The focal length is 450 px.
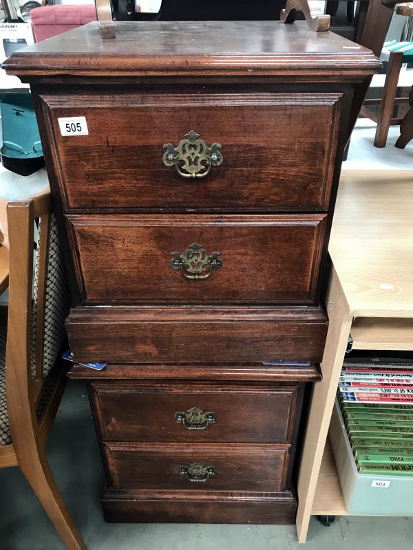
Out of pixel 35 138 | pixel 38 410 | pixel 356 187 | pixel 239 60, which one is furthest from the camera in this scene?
pixel 35 138

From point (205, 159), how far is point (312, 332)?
365 mm

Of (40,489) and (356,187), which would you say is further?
(356,187)

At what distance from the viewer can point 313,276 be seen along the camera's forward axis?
2.51 feet

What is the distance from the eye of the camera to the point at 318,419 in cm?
89

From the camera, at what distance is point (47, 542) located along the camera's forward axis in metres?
1.08

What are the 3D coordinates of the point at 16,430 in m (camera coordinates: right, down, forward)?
(-0.34, 0.28, 0.81)

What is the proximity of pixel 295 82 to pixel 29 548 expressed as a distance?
1155 millimetres

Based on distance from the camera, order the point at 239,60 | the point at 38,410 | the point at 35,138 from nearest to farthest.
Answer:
the point at 239,60 < the point at 38,410 < the point at 35,138

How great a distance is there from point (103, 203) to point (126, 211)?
0.04 meters

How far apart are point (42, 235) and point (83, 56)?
0.29m

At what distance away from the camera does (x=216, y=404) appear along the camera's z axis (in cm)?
92

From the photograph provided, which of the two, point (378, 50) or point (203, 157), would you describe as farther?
point (378, 50)

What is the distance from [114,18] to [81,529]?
1.31m

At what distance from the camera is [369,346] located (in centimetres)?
75

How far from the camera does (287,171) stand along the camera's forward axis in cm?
67

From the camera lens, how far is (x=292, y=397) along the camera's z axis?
0.91 meters

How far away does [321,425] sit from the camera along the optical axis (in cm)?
87

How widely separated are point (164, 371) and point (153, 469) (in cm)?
32

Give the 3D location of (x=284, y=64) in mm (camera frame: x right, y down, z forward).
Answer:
(100, -271, 577)

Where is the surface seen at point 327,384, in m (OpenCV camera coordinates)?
(0.22, 0.20, 0.82)

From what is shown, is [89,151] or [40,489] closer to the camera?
[89,151]

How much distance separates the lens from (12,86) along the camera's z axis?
354 centimetres
